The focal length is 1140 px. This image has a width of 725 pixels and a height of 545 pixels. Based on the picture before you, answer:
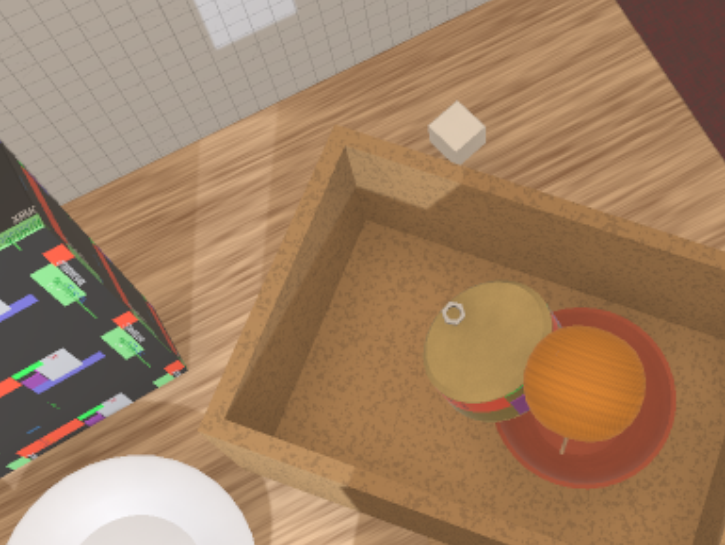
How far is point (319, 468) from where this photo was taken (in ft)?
2.069

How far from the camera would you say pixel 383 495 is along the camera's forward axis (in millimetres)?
622

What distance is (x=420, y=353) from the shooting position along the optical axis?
767mm

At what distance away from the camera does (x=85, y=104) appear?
2.942 ft

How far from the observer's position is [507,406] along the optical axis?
0.674m

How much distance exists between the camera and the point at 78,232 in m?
0.645

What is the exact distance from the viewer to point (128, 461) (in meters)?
0.749

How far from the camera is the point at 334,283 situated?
0.779 m

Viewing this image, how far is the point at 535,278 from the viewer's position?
2.547 feet
